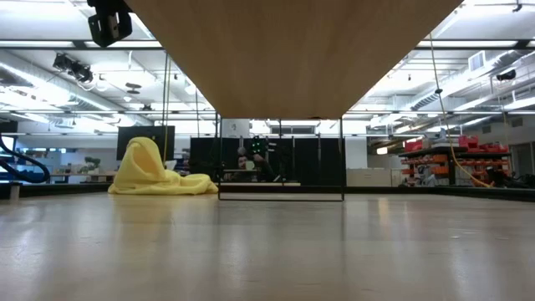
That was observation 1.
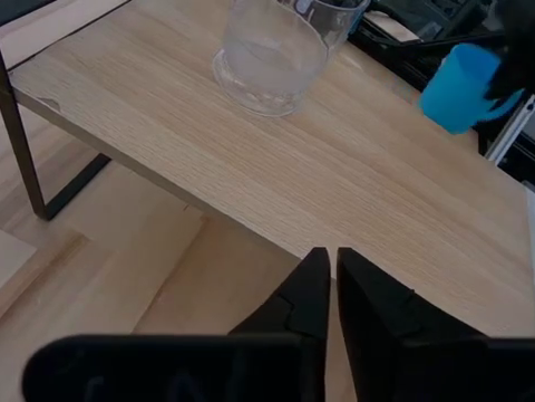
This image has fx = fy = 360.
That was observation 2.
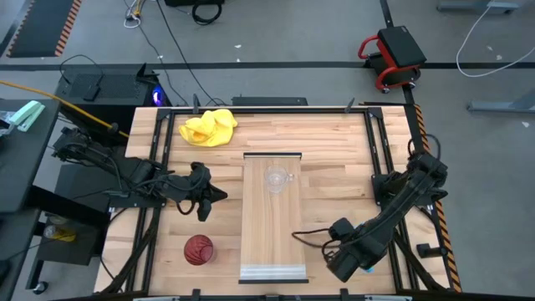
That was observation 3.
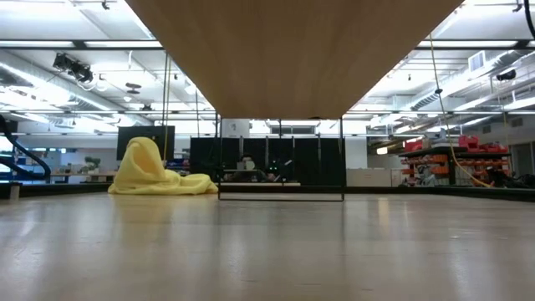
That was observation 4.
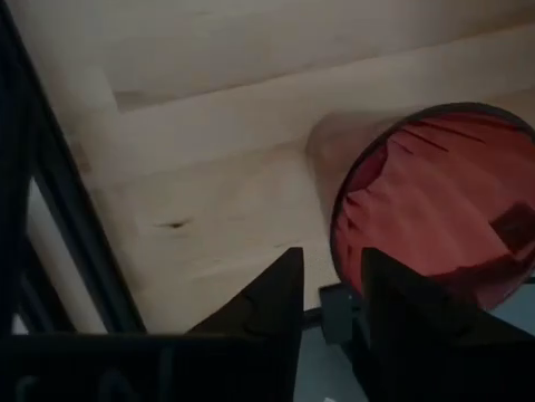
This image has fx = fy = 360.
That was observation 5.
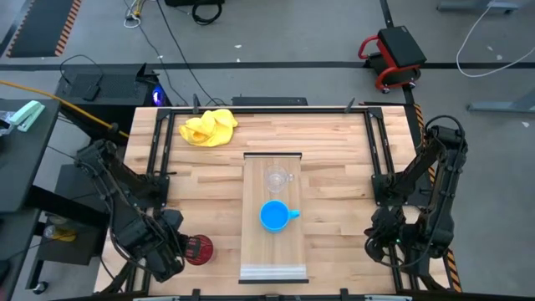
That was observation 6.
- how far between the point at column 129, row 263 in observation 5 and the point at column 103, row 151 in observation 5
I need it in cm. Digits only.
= 9.0
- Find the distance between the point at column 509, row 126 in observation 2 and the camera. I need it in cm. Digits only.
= 56.0
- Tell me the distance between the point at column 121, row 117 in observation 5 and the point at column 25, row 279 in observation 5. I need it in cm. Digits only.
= 13.6
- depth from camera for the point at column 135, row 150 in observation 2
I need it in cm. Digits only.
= 19.2
